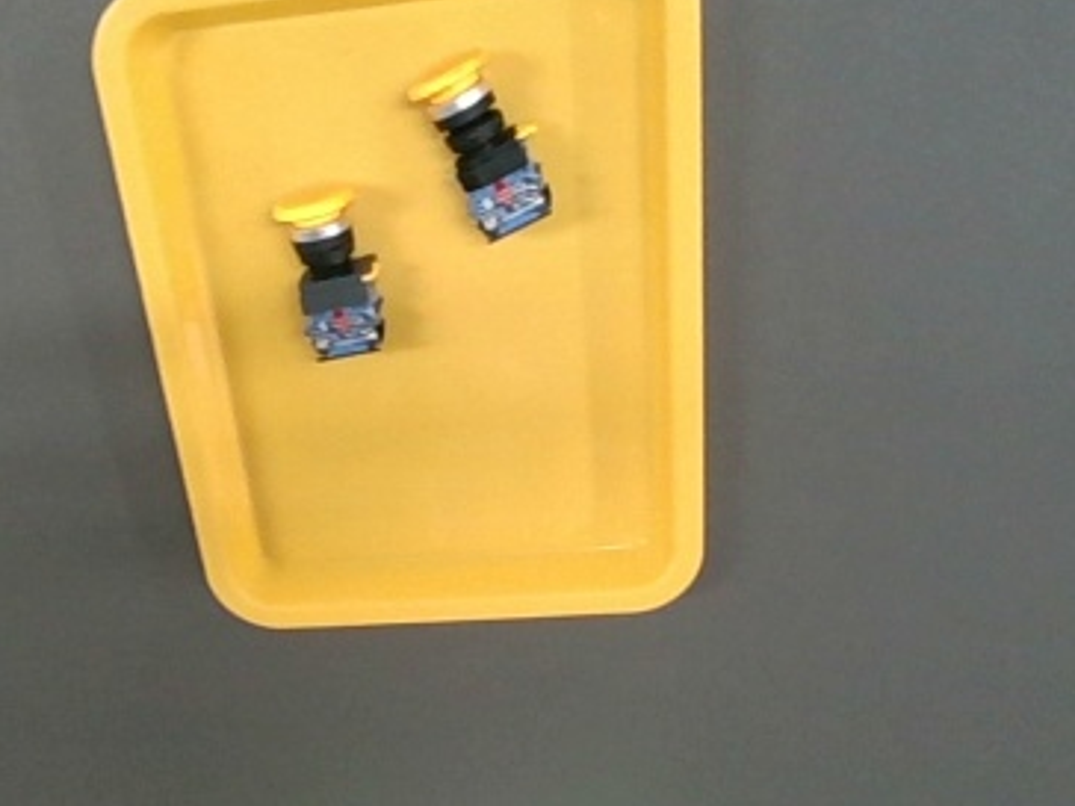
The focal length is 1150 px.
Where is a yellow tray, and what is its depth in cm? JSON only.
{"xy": [494, 467], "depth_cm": 60.9}
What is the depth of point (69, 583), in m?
0.676
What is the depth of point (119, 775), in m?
0.740
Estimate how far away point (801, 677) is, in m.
0.648
